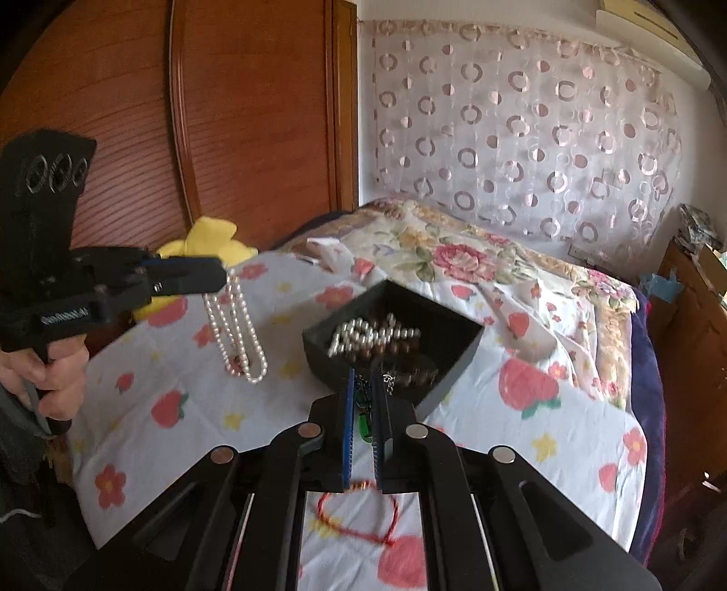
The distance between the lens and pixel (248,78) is 667 millimeters.
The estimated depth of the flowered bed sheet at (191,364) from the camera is 293 millimeters.
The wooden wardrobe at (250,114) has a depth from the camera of 759 millimeters.
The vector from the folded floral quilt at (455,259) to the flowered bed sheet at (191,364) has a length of 941 millimeters.
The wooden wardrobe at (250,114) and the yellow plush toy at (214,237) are 511 millimeters apart.
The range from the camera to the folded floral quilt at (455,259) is 1008 millimeters.
